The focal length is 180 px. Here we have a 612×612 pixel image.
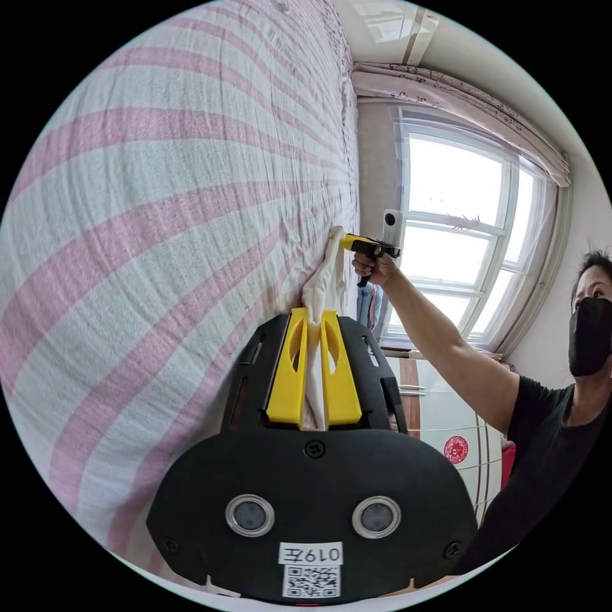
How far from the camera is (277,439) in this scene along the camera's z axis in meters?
0.048

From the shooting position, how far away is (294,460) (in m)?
0.042

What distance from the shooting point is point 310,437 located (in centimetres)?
4.9
